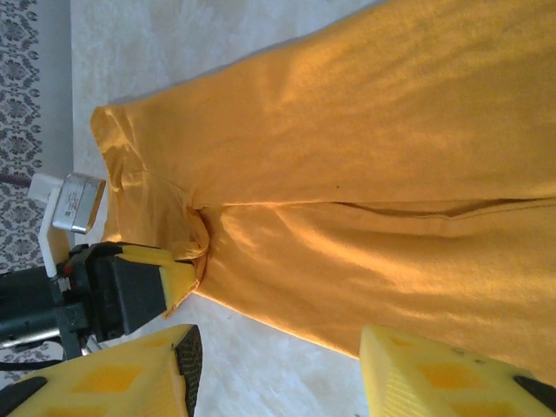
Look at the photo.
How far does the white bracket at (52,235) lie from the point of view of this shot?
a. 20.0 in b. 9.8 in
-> b. 9.8 in
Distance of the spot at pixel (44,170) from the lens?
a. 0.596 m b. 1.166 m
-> a. 0.596 m
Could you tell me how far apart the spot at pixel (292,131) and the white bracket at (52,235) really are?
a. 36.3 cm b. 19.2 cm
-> b. 19.2 cm
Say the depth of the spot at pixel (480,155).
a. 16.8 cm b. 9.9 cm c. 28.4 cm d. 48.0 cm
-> a. 16.8 cm
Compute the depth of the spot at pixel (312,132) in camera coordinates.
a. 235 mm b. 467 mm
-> a. 235 mm
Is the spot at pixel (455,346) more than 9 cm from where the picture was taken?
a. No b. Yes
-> b. Yes
